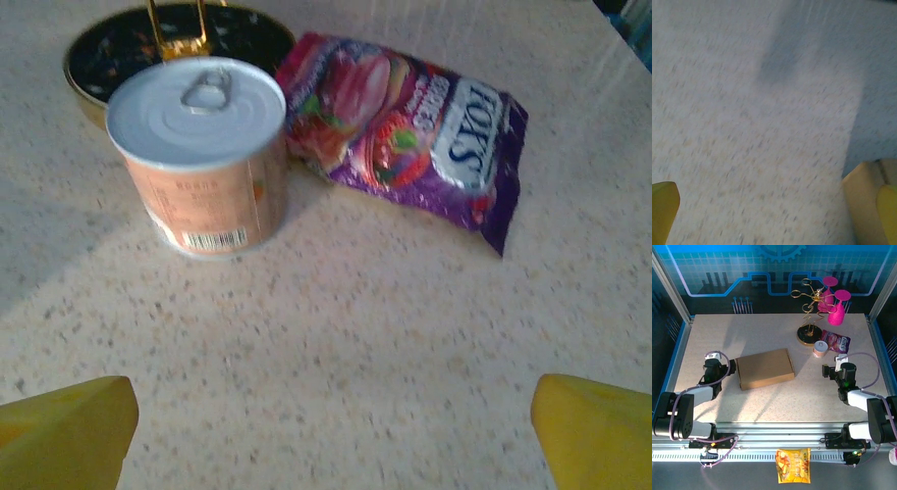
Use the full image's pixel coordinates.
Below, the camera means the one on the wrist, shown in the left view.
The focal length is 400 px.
Question: Need to know the nearer one: the surface at [152, 426] or the purple candy bag at [407, 128].
Answer: The surface at [152, 426] is closer to the camera.

Question: Distance between the small can at [200, 153] and the purple candy bag at [407, 128] please
Answer: Estimated: 113 millimetres.

Question: Say the depth of the small can at [200, 153].
Answer: It's about 155 millimetres away.

Question: Quick one: how much further out is the surface at [609, 98] than the surface at [508, 469]?
Answer: 155 millimetres, approximately.

